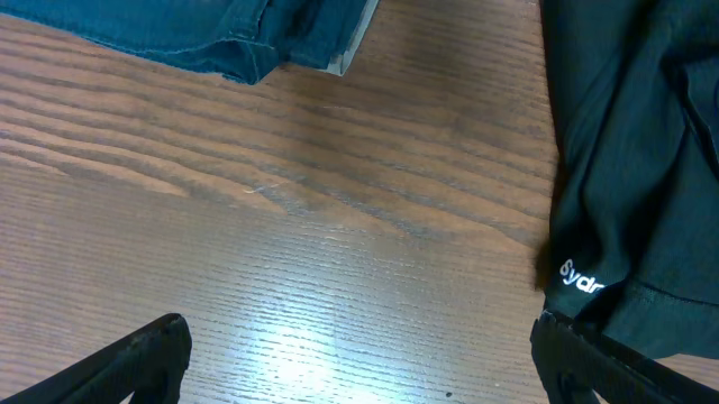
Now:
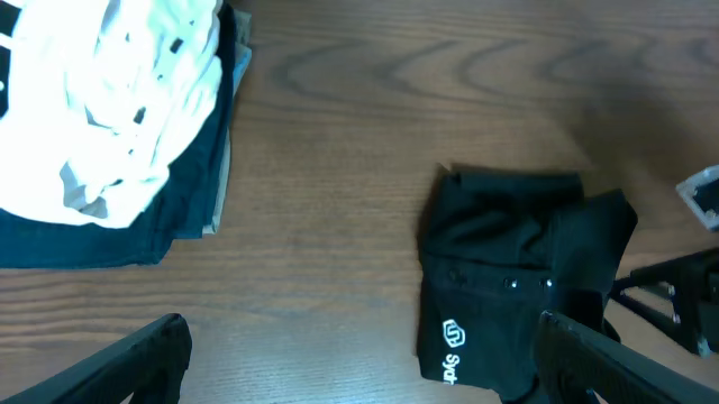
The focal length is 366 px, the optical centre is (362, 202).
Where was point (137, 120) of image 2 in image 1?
out of view
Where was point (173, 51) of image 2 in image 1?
out of view
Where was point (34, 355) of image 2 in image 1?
[63, 181]
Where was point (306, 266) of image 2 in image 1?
[463, 167]
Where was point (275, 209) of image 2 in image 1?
[440, 65]
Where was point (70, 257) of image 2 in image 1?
[124, 29]
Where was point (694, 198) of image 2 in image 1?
out of view
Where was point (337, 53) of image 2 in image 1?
out of view
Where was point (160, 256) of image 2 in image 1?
[260, 72]
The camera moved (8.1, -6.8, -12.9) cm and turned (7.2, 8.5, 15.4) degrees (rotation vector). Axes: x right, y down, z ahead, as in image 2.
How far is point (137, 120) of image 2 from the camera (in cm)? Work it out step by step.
Same point in image 1: out of view, so can't triangulate
Estimated depth ≈ 24.7 cm
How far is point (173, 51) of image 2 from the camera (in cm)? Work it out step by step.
Same point in image 1: out of view, so can't triangulate
Estimated depth ≈ 25.4 cm
